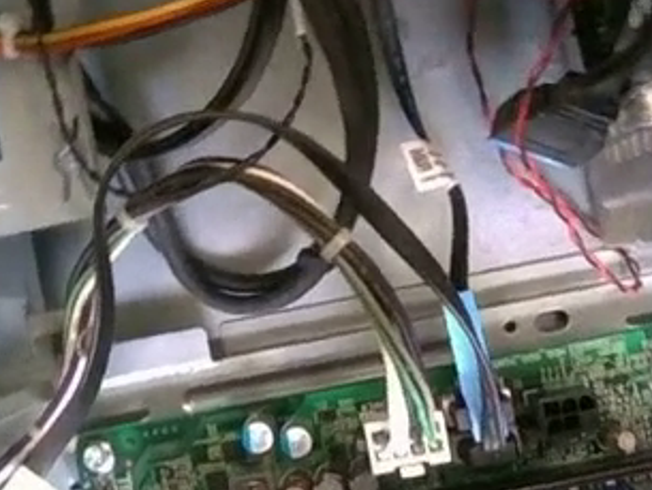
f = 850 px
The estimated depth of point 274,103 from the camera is twenty-three centimetres.
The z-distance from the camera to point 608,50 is seventeen centimetres.
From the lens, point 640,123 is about seventeen centimetres away.
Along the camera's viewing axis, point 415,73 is twenty-three centimetres out.
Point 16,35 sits seventeen centimetres from the camera.
